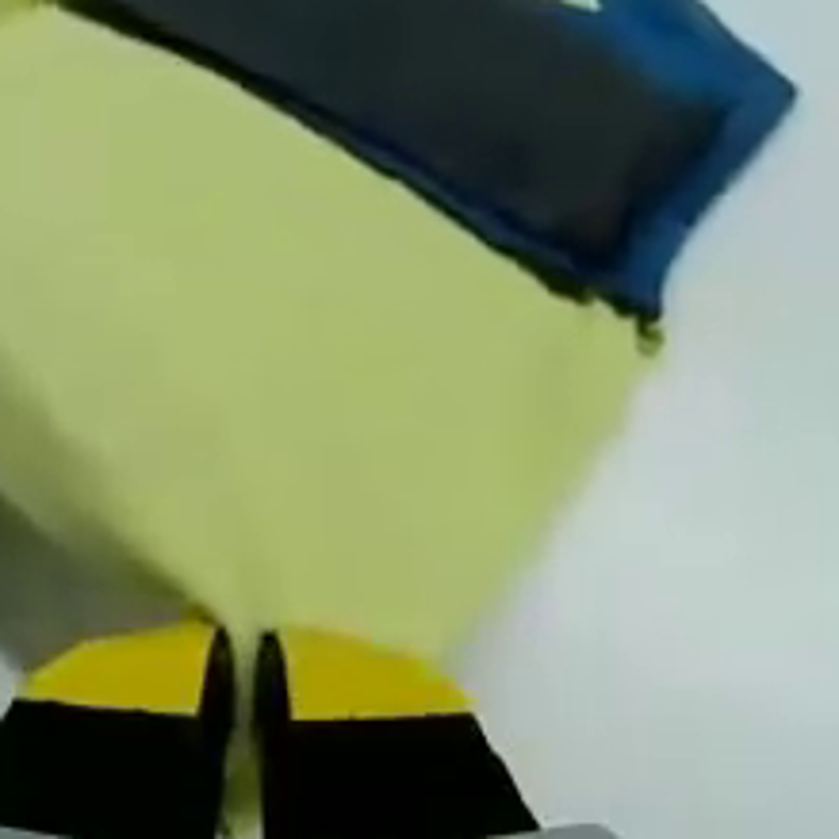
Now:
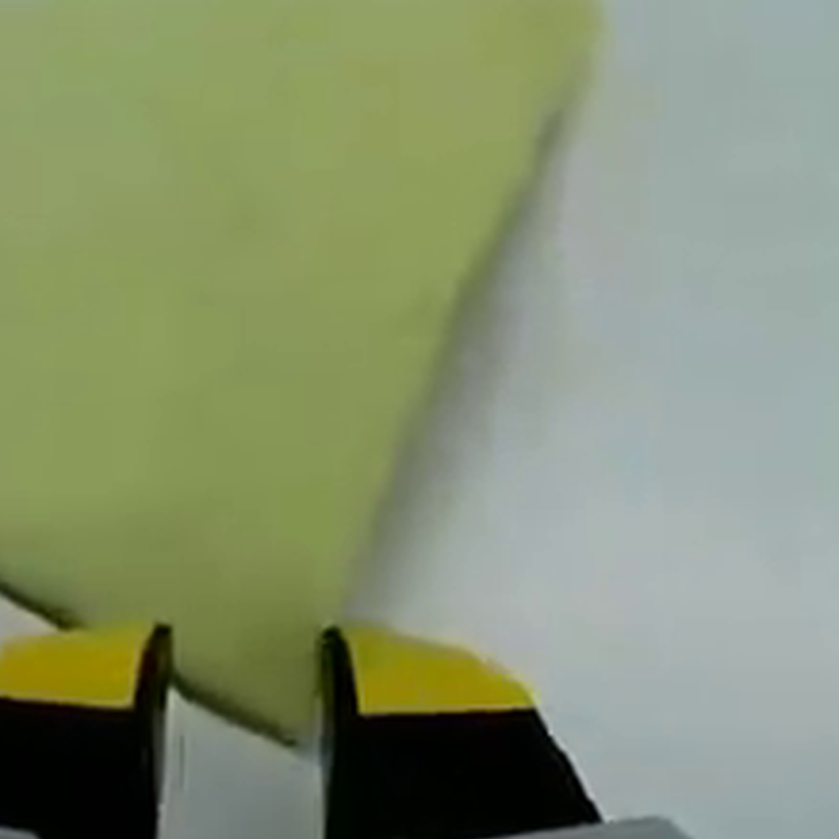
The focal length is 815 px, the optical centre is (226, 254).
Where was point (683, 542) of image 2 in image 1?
[837, 341]
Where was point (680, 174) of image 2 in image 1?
out of view
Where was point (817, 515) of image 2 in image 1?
out of view
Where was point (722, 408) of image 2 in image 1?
out of view
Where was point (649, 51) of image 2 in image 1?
out of view
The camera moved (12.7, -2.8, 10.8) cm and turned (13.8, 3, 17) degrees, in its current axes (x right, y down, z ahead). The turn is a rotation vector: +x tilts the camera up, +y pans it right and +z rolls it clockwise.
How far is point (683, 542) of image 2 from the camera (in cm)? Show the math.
Match in image 1: (837, 341)
Lens distortion: too large to triangulate
Estimated depth: about 12.0 cm
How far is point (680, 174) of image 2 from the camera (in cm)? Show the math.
Match in image 1: out of view, so can't triangulate
Estimated depth: about 17.2 cm
